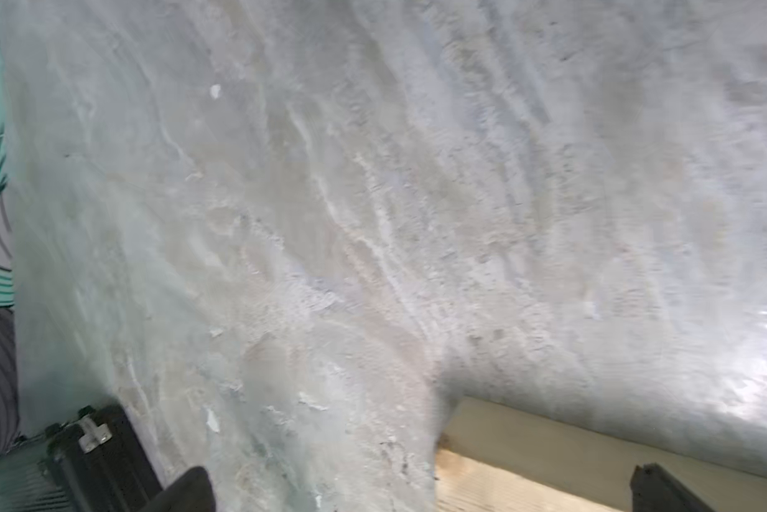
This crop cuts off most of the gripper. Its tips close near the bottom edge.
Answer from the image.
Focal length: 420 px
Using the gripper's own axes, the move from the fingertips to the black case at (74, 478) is 0.309 m to the left, 0.250 m down and 0.187 m forward.
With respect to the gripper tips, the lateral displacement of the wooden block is 0.049 m to the right.
